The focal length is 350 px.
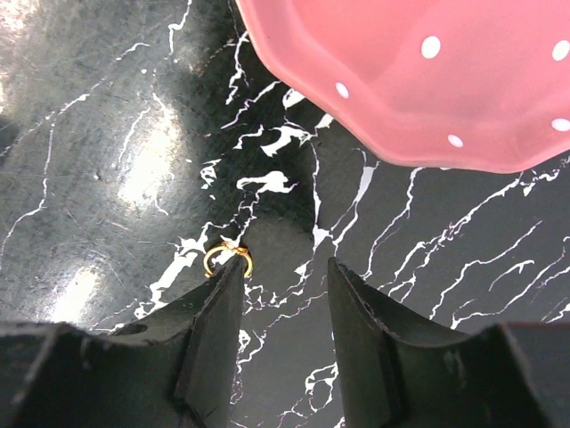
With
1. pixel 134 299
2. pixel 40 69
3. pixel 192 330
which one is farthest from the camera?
pixel 134 299

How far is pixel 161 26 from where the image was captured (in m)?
0.112

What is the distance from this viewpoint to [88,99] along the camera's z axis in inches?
4.71

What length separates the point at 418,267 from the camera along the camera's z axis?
0.584 feet

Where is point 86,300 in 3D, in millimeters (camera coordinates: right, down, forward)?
(-93, 38, 160)

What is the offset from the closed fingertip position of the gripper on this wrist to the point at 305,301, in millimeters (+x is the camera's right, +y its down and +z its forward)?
(10, 24, 29)

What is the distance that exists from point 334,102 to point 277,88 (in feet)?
0.091

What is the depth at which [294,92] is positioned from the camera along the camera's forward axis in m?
0.129

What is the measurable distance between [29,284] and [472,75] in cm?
19.9

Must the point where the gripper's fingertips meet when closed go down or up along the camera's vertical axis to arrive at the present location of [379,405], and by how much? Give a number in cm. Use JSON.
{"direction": "down", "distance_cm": 1.7}

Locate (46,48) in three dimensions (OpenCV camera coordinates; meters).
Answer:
(-0.078, -0.054, 0.111)

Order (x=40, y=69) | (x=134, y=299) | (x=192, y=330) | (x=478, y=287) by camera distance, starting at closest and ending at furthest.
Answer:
(x=192, y=330) → (x=40, y=69) → (x=134, y=299) → (x=478, y=287)

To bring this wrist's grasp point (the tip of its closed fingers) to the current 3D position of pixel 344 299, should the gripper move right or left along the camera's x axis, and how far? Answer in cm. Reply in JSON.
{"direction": "right", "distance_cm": 1.9}

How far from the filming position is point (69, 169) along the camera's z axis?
13.0 centimetres

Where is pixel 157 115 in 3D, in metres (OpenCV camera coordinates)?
(-0.047, -0.037, 0.125)

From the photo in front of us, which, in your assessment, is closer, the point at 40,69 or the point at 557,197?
the point at 40,69

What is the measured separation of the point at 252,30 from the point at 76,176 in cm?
8.7

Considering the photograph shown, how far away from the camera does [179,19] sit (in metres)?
0.112

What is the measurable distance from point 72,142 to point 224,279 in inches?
3.00

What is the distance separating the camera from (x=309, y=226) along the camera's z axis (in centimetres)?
15.7

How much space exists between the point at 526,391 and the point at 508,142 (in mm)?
123

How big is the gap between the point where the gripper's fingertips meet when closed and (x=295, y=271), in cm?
2.1

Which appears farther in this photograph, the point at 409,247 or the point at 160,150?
the point at 409,247

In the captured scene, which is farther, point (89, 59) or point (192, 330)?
point (89, 59)

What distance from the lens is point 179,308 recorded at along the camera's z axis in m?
0.089

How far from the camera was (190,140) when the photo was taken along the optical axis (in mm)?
131

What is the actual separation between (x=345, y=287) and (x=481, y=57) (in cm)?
9.3
